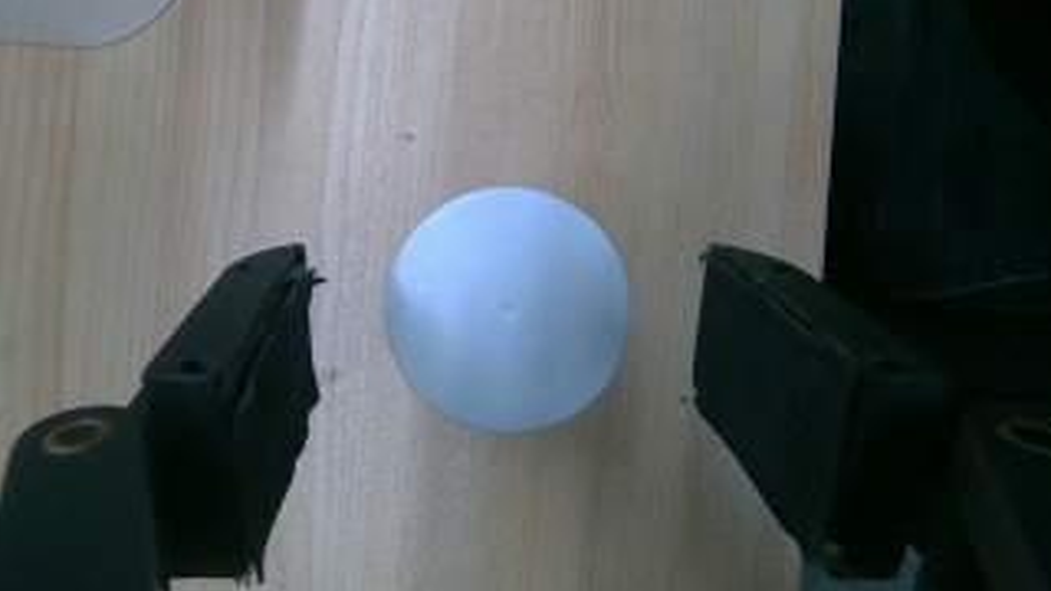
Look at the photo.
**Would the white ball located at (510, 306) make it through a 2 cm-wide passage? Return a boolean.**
false

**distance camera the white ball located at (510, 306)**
about 11.5 cm

